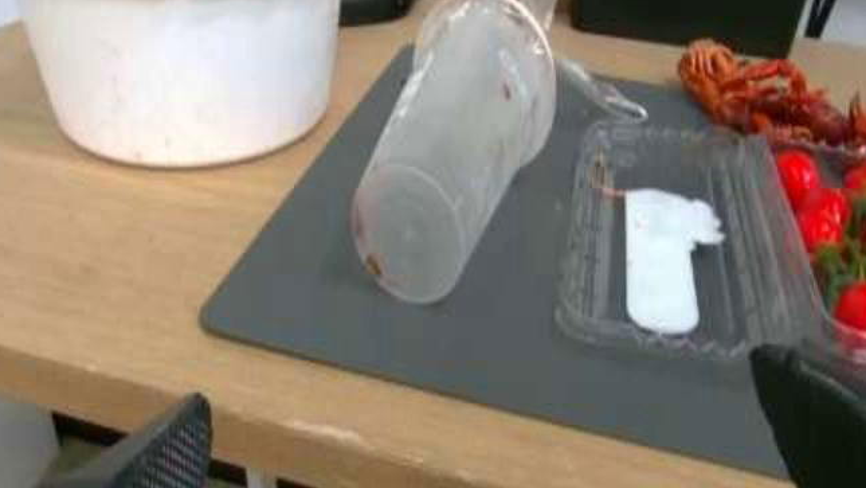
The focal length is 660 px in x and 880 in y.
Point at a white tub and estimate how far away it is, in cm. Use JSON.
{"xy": [179, 10], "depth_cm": 34.8}
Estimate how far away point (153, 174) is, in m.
0.402
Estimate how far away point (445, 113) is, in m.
0.309
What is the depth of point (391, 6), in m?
0.671
